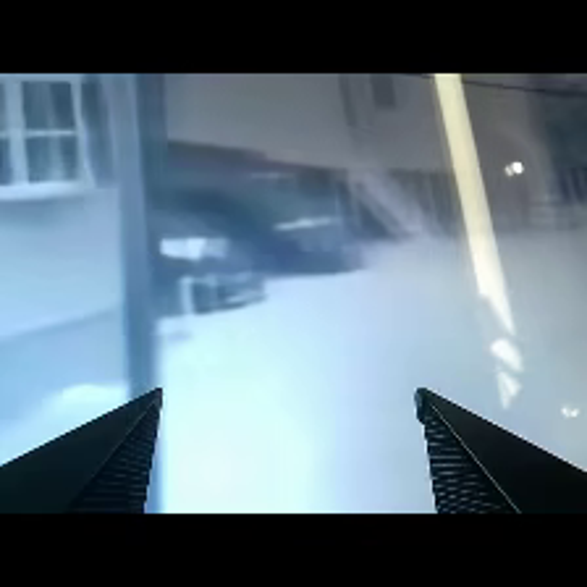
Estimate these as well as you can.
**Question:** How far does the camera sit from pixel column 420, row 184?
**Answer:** 461mm

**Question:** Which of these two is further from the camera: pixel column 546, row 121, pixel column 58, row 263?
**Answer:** Pixel column 546, row 121

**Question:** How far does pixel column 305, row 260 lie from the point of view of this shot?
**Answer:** 408mm

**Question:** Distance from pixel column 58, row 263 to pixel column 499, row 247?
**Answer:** 315mm

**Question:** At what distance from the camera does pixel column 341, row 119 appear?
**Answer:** 451mm

